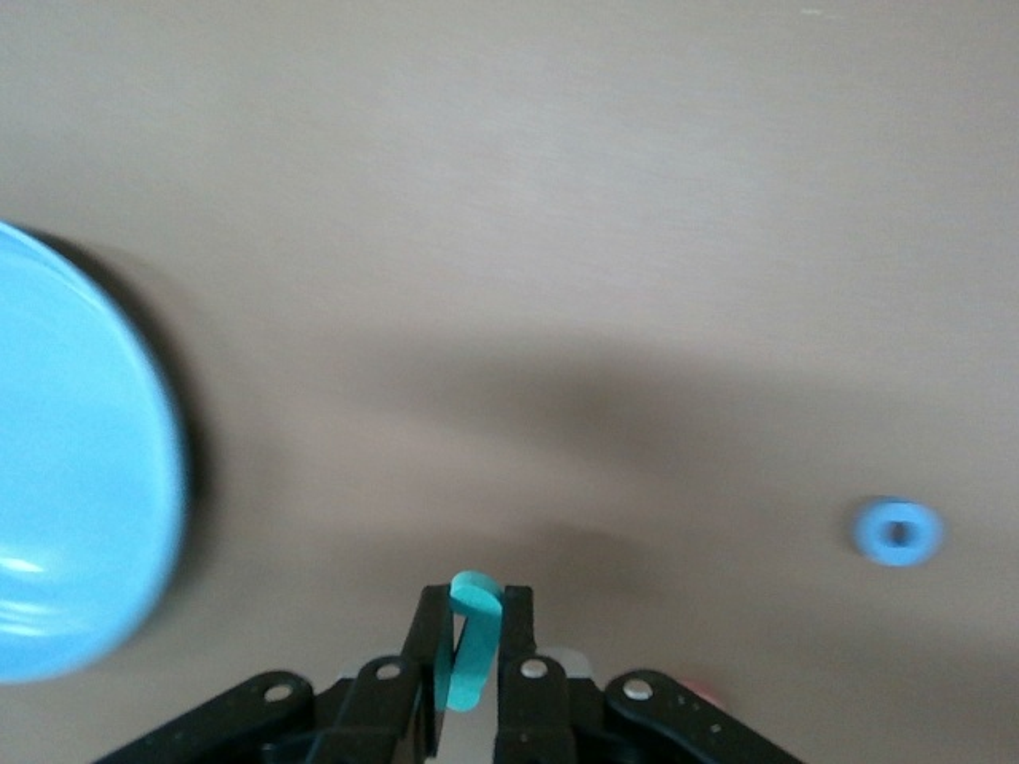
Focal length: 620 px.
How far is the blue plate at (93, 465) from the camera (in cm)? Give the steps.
True size ≈ 15.8 cm
Edges: (93, 284), (93, 661)
Apparent size = 661 − 284 = 377 px
Depth = focal length × true size / apparent size = 620 × 15.8 / 377 = 26.0 cm
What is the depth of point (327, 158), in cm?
23.2
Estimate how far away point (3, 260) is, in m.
0.246
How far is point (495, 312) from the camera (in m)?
0.235
